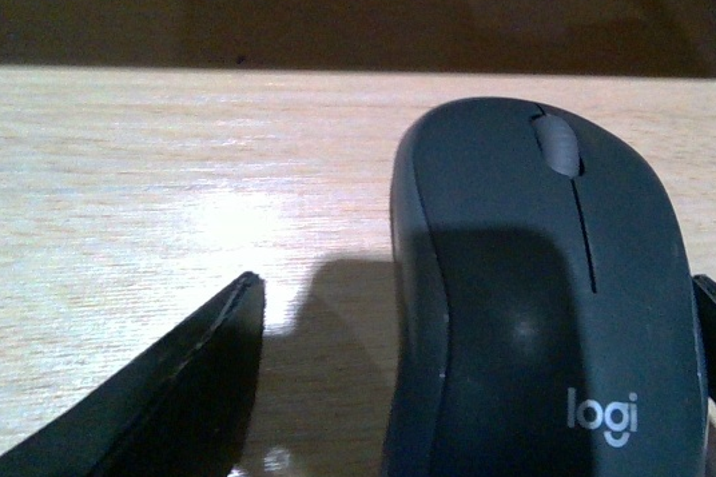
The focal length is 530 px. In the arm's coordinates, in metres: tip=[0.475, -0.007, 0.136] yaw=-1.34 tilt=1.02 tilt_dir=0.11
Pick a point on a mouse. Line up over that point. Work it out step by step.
Mouse: pixel (545, 305)
Going straight down, the gripper lands at: (466, 298)
Gap right in the image ≈ 0.007 m
Gap up in the image ≈ -0.006 m
Image right, in the arm's axes = (cos(yaw), sin(yaw)) = (cos(-1.34), sin(-1.34)) = (0.229, -0.973)
Image up, in the arm's axes = (-sin(yaw), cos(yaw)) = (0.973, 0.229)
Move = gap right · image right + gap up · image up = 0.007 · (0.229, -0.973) + (-0.006) · (0.973, 0.229) = (-0.004, -0.008) m
New position = tip + move = (0.475, -0.007) + (-0.004, -0.008) = (0.471, -0.015) m
Distance to move = √((-0.004)² + (-0.008)²) = 0.009 m
Lined up to begin with (within 0.02 m)? 0.009 < 0.02, so yes
